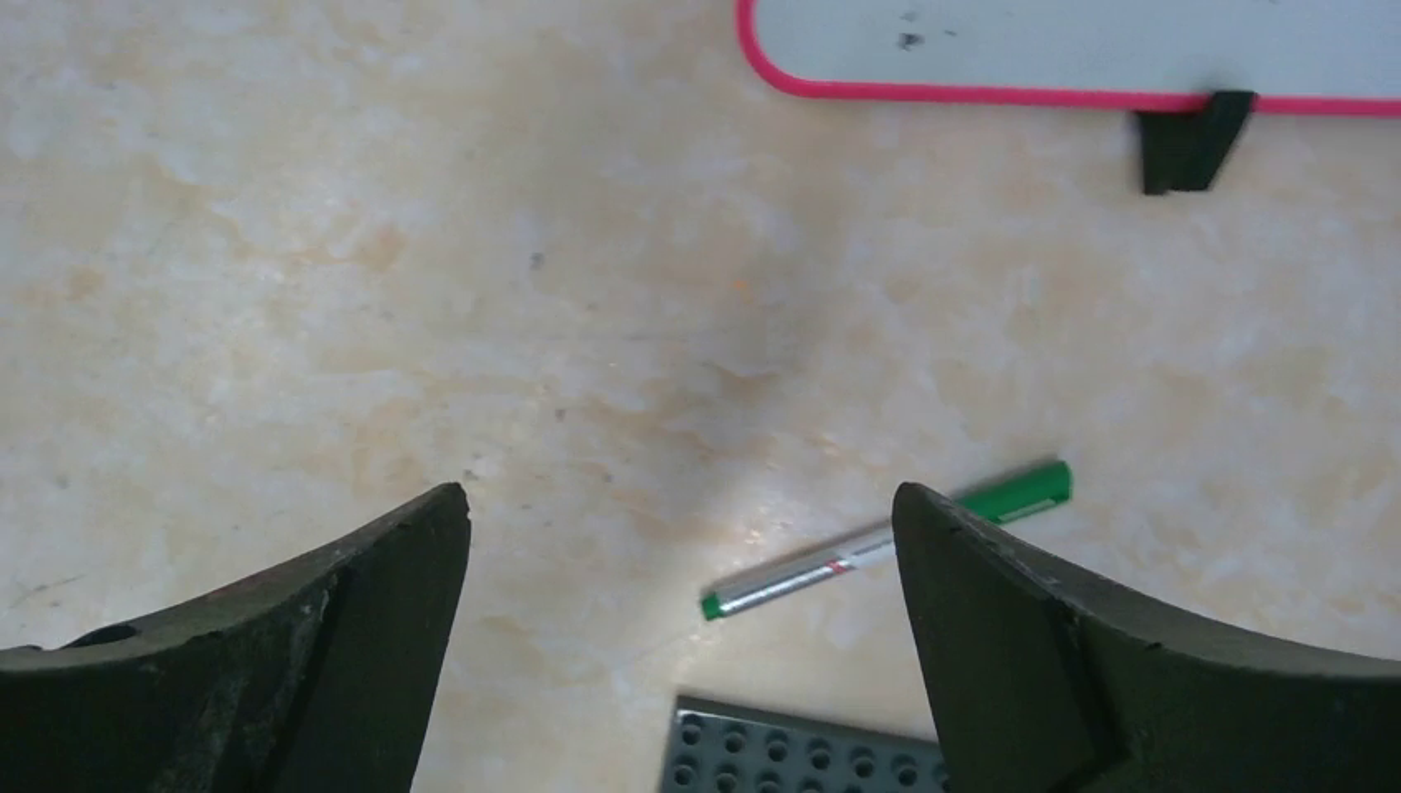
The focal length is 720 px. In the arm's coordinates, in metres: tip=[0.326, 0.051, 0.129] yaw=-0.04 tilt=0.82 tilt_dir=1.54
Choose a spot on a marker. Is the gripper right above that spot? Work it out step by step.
Marker: pixel (1033, 491)
Where the gripper would land: (688, 443)
Offset right in the picture: about 0.125 m
Offset up in the picture: about -0.016 m
Picture right, in the arm's axes = (cos(yaw), sin(yaw)) = (cos(-0.04), sin(-0.04)) = (0.999, -0.040)
Picture up, in the arm's axes = (-sin(yaw), cos(yaw)) = (0.040, 0.999)
Move = offset right * picture right + offset up * picture up = 0.125 * (0.999, -0.040) + (-0.016) * (0.040, 0.999) = (0.124, -0.021) m
New position = tip + move = (0.326, 0.051) + (0.124, -0.021) = (0.450, 0.030) m
Distance to move = sqrt(0.124^2 + (-0.021)^2) = 0.126 m
Lined up (within 0.02 m)? 0.126 >= 0.02, so no
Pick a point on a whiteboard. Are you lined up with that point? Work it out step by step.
Whiteboard: pixel (1082, 53)
Where the gripper would land: (688, 443)
Offset right in the picture: about 0.125 m
Offset up in the picture: about 0.128 m
Picture right, in the arm's axes = (cos(yaw), sin(yaw)) = (cos(-0.04), sin(-0.04)) = (0.999, -0.040)
Picture up, in the arm's axes = (-sin(yaw), cos(yaw)) = (0.040, 0.999)
Move = offset right * picture right + offset up * picture up = 0.125 * (0.999, -0.040) + 0.128 * (0.040, 0.999) = (0.130, 0.123) m
New position = tip + move = (0.326, 0.051) + (0.130, 0.123) = (0.456, 0.174) m
Distance to move = sqrt(0.130^2 + 0.123^2) = 0.179 m
Lined up (within 0.02 m)? 0.179 >= 0.02, so no
